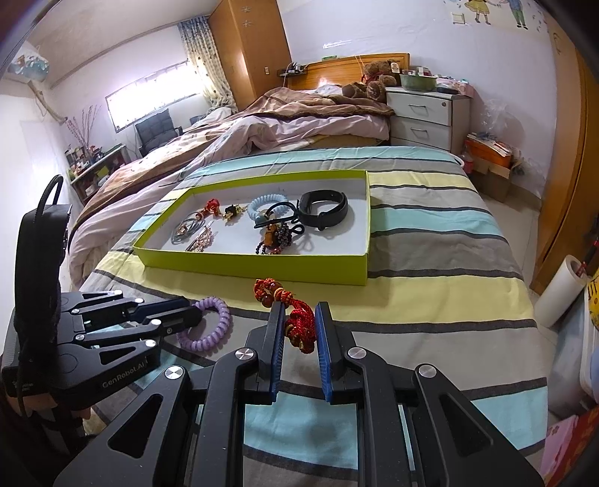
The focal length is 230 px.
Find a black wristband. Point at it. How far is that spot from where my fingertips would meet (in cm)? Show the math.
Where the fingertips would meet: at (299, 315), depth ≈ 12.9 cm
Black wristband: at (333, 217), depth ≈ 23.0 cm
Ahead = object depth − fingertip depth = 23.0 − 12.9 = 10.1 cm
Right of the fingertips ≈ 3.6 cm
Down from the fingertips ≈ -7.1 cm
Distance = √(ahead² + right² + down²) = √(10.1² + 3.6² + (-7.1)²) = 12.9 cm
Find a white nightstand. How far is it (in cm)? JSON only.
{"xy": [429, 119], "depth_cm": 88.6}
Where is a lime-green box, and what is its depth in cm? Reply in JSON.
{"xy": [331, 256], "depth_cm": 16.3}
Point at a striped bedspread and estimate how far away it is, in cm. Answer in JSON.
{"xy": [444, 298], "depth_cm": 14.9}
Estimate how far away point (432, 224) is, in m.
0.211
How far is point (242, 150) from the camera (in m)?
0.820
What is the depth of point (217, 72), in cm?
208.1
